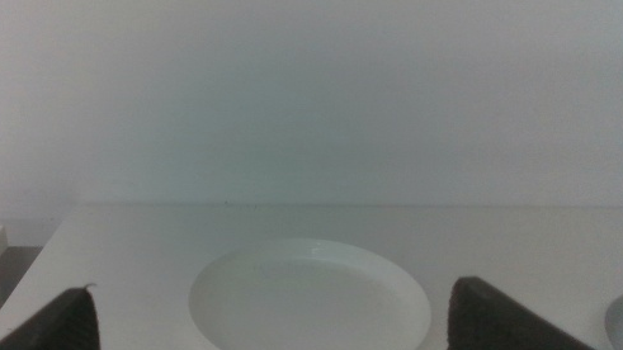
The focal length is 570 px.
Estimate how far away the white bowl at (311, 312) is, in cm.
43.0
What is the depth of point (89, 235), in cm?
59.6
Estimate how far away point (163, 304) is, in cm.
47.6
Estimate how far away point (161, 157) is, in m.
0.64
